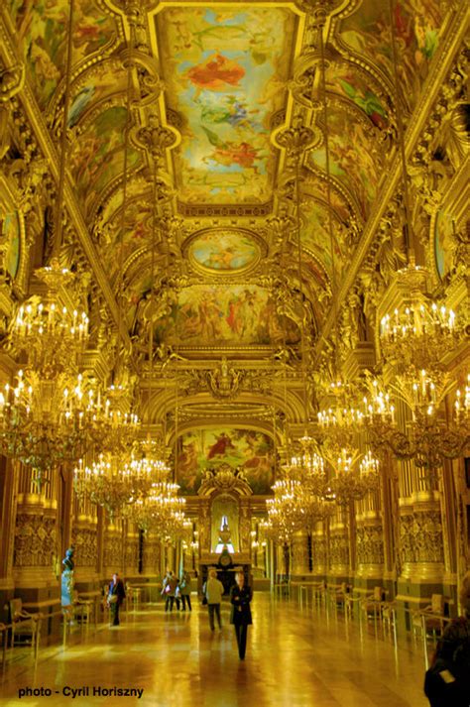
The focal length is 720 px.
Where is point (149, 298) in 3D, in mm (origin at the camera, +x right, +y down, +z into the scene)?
(-2923, -1859, 24453)

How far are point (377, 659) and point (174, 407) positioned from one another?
18.4 meters

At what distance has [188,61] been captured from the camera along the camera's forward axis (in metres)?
14.2

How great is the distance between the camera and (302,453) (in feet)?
53.5

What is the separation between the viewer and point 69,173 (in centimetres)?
1500

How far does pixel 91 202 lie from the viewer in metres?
17.0

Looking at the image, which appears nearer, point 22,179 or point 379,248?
point 22,179

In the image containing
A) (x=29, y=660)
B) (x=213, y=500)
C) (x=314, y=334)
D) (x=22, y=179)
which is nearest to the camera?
(x=29, y=660)

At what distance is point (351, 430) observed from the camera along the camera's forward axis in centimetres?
1143

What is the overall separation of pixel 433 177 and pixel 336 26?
335cm

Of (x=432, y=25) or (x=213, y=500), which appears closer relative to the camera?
(x=432, y=25)

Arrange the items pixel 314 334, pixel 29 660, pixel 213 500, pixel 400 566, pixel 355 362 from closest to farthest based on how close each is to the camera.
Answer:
pixel 29 660 → pixel 400 566 → pixel 355 362 → pixel 314 334 → pixel 213 500

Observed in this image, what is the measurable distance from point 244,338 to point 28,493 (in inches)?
613

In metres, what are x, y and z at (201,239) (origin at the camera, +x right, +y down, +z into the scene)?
(-1.02, -3.50, 22.00)

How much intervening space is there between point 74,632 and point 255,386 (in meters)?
14.0

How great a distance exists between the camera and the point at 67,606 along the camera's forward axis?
13938 millimetres

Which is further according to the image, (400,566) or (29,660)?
(400,566)

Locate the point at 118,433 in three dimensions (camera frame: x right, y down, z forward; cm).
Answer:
(-177, 122, 1090)

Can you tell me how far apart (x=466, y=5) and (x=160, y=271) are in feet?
47.7

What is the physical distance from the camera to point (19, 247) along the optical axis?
12258 millimetres

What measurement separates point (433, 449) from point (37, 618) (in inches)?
248

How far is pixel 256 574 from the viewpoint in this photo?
41.2 meters

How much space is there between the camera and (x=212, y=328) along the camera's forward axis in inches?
1079
